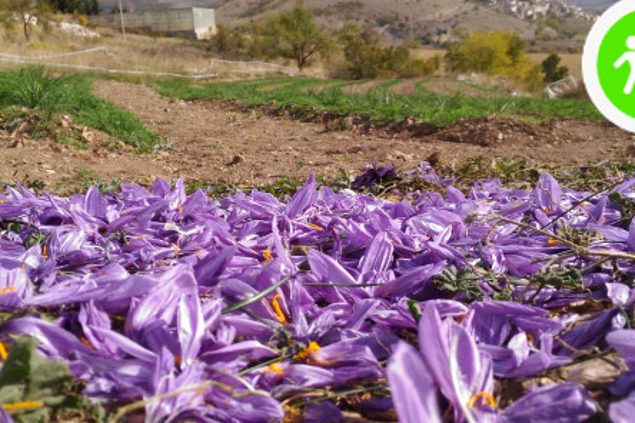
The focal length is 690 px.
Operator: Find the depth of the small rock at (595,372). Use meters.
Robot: about 0.337 m
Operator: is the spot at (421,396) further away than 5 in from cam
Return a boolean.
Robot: true
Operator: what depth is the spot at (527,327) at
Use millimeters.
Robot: about 355 mm
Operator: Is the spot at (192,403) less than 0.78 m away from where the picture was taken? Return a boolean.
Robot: true
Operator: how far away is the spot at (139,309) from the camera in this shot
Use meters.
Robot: about 0.348 m
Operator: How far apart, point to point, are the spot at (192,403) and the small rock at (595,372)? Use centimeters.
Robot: about 19.7 cm
